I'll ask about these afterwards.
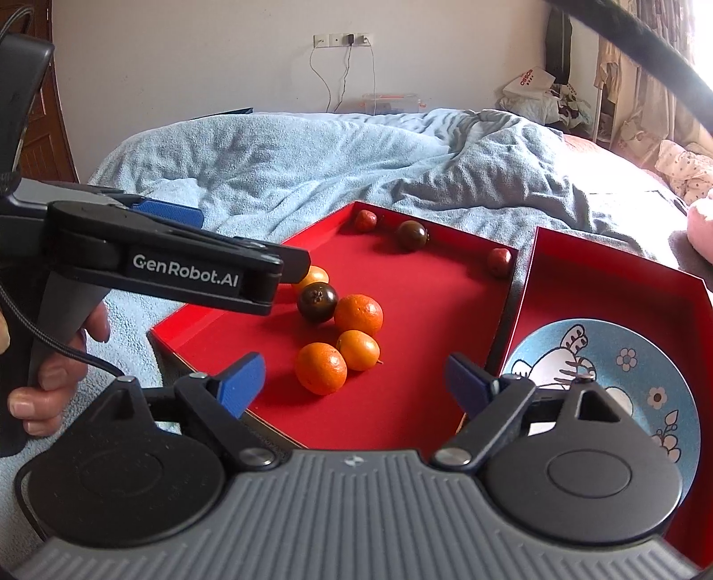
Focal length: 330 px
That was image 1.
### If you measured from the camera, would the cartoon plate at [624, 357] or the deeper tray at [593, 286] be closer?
cartoon plate

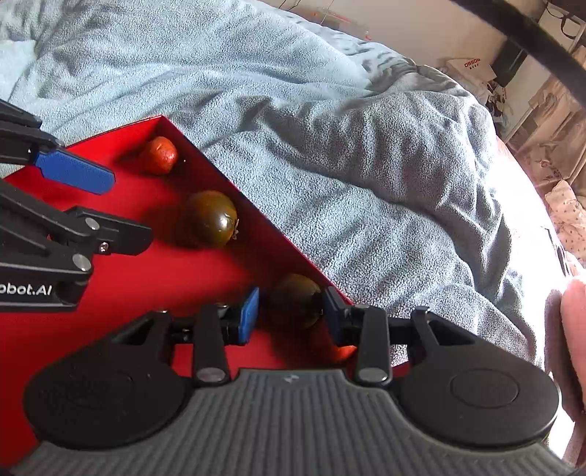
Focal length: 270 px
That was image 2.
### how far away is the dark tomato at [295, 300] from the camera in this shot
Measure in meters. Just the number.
0.156

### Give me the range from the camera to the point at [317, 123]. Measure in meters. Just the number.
0.256

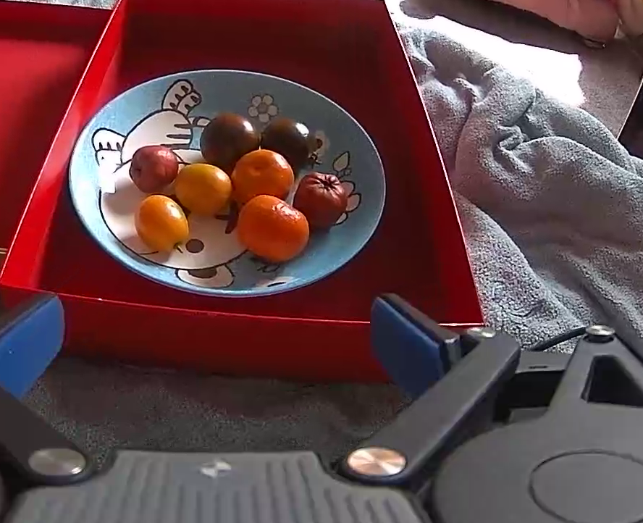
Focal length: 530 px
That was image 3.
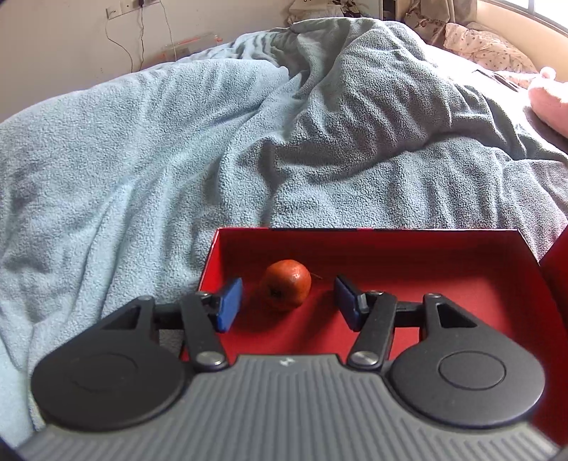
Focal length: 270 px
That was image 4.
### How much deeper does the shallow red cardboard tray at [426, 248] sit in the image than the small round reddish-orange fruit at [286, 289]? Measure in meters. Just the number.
0.035

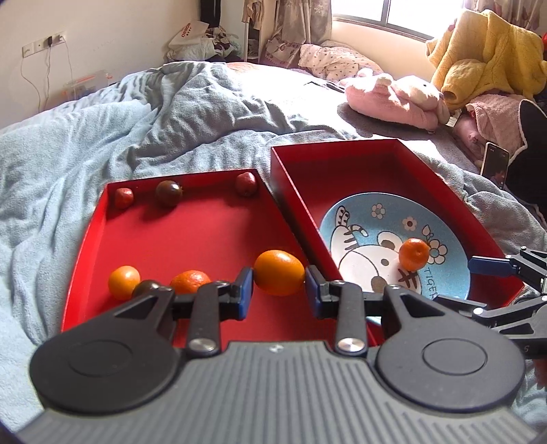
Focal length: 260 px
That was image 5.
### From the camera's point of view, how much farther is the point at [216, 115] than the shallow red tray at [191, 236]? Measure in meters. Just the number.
0.175

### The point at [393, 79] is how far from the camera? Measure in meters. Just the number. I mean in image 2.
0.565

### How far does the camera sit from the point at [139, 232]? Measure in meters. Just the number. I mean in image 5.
0.293

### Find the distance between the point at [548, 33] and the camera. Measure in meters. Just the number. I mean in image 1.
1.558

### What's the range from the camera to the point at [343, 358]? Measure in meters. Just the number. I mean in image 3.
0.261

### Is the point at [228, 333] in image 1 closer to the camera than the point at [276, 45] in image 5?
Yes

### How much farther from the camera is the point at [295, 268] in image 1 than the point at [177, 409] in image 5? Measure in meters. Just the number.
0.129

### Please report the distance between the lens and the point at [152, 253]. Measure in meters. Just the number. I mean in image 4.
0.195

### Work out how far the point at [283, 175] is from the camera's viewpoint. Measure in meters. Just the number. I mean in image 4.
0.231

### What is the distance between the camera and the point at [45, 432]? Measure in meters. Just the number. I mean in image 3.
0.061

